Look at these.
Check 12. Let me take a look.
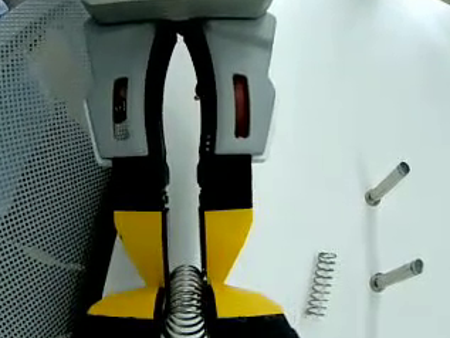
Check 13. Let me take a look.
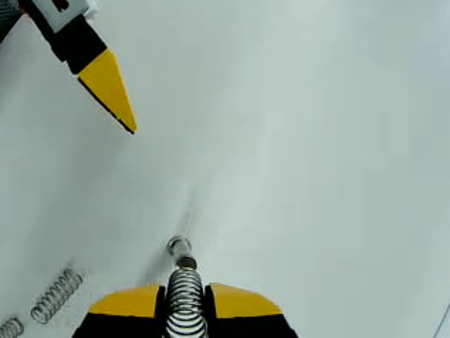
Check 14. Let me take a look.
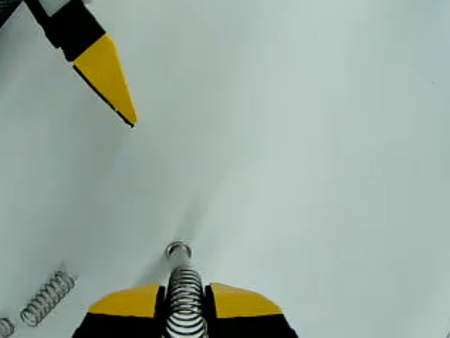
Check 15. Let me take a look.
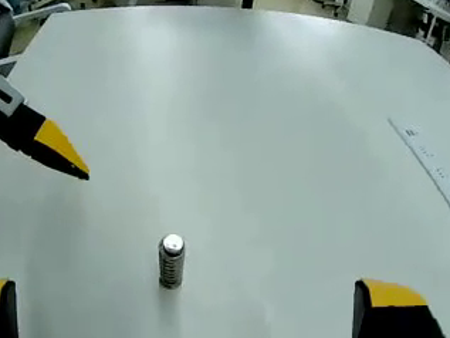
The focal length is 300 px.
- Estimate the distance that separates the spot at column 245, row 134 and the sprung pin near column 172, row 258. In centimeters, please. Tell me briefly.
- Somewhere around 19.6cm.
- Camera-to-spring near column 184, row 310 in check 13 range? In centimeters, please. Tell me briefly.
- The depth is 10.1cm.
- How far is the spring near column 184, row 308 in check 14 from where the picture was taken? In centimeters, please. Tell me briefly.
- 10.0cm or so.
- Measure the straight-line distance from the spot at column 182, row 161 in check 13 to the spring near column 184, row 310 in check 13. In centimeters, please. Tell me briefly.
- 13.2cm
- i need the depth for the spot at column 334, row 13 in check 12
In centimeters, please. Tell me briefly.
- Depth: 43.4cm.
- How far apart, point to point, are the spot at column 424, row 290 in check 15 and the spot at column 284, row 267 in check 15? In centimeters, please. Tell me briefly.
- ~14.9cm
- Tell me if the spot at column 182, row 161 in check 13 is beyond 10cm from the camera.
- yes
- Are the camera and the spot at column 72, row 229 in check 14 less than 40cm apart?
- yes
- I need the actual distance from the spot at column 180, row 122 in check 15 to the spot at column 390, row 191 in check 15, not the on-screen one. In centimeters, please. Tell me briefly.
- About 25.5cm apart.
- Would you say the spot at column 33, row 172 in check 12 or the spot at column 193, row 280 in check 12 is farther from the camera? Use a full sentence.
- It would be the spot at column 33, row 172 in check 12.
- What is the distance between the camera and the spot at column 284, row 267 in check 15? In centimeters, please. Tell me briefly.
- 23.0cm, roughly.
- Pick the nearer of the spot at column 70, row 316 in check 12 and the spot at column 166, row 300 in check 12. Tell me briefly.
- The spot at column 166, row 300 in check 12 is nearer.
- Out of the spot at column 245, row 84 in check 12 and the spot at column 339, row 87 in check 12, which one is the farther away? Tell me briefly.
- I think the spot at column 339, row 87 in check 12.
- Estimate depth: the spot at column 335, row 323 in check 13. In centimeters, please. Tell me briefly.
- I'd say 23.4cm.
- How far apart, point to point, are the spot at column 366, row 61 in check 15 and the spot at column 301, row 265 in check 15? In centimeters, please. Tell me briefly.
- Close to 50.9cm.
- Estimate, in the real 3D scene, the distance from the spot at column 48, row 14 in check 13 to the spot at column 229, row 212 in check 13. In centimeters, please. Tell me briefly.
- Looks like 17.5cm.
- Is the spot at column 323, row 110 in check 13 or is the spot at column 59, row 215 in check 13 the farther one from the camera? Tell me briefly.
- Farther: the spot at column 323, row 110 in check 13
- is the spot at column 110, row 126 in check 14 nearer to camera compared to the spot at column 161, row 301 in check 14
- no
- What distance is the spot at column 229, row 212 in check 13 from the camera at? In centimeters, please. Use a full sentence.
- The spot at column 229, row 212 in check 13 sits about 22.2cm away.
